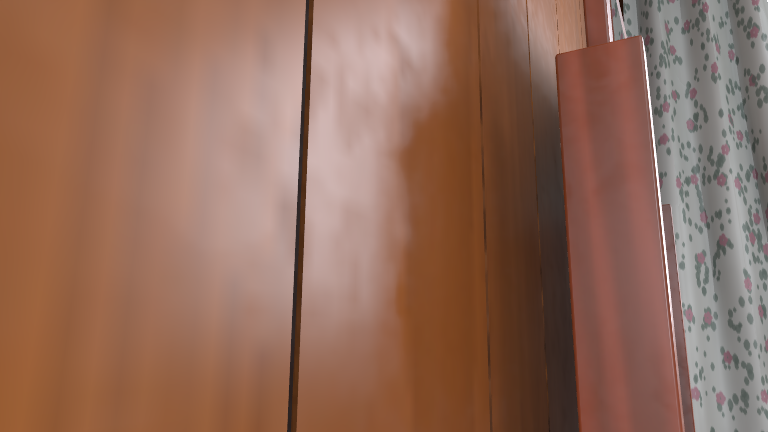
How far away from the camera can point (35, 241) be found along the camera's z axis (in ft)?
0.330

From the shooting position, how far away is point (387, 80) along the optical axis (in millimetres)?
235

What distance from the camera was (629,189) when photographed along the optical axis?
0.306 metres

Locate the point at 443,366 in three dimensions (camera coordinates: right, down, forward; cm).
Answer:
(2.8, 7.0, 25.7)

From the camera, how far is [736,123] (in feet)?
3.317

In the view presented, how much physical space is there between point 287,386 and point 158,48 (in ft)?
0.317

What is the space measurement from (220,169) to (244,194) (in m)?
0.010

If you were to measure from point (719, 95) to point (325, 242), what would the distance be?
3.476 ft

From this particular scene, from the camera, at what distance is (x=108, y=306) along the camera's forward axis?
0.367 ft

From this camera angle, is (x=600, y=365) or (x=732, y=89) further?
(x=732, y=89)

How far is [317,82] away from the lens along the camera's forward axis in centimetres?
18.7

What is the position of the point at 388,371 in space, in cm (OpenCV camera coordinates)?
(0.2, 6.0, 21.1)

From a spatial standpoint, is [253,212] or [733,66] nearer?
[253,212]

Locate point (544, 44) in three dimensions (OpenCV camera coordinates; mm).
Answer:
(163, -175, 559)

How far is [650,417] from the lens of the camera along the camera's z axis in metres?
0.280

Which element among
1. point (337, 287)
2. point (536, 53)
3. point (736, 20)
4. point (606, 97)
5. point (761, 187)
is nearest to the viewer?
point (337, 287)

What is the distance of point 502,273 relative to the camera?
35.4 centimetres

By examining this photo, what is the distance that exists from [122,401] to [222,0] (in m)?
0.104

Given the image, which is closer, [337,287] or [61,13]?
[61,13]

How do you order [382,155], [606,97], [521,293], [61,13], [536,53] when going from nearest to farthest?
[61,13] → [382,155] → [606,97] → [521,293] → [536,53]

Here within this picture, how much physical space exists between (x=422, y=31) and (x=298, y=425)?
19.6cm

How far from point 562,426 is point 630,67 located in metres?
0.301

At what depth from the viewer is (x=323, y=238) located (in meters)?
0.181
